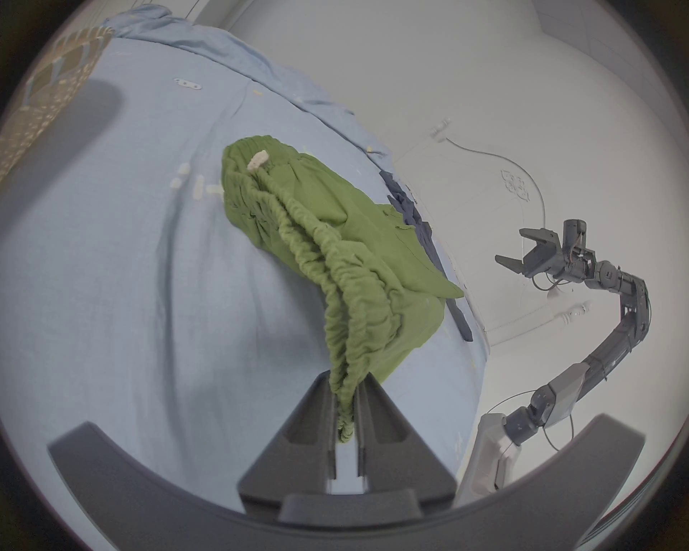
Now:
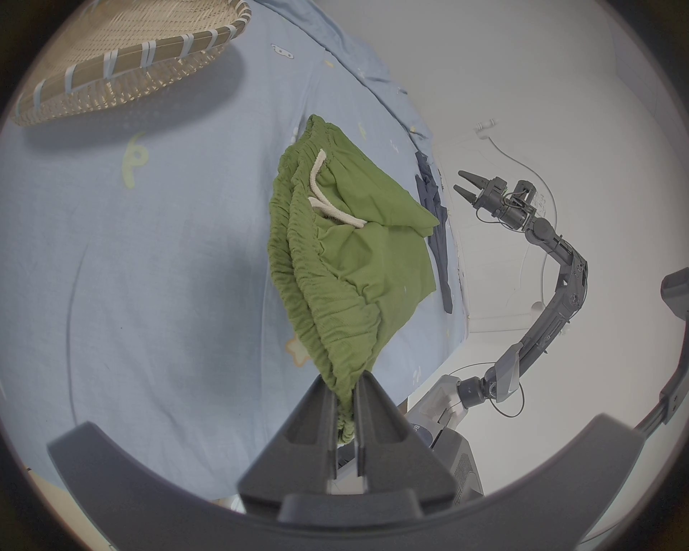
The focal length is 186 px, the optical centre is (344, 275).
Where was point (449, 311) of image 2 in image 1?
[469, 338]
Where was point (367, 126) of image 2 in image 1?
[313, 149]
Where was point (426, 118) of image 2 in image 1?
[380, 138]
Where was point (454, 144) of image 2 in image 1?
[415, 155]
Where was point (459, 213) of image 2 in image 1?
[442, 225]
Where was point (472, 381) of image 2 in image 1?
[519, 414]
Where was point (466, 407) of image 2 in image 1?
[519, 444]
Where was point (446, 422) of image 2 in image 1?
[503, 474]
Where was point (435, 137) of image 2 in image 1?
[394, 155]
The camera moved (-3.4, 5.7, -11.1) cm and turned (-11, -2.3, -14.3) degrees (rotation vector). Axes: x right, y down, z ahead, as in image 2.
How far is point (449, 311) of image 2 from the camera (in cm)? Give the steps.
Match in image 1: (469, 338)
Lens distortion: too large to triangulate
Estimated depth ≈ 60.1 cm
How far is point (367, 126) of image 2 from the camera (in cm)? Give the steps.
Match in image 1: (313, 149)
Lens distortion: too large to triangulate
Estimated depth ≈ 37.9 cm
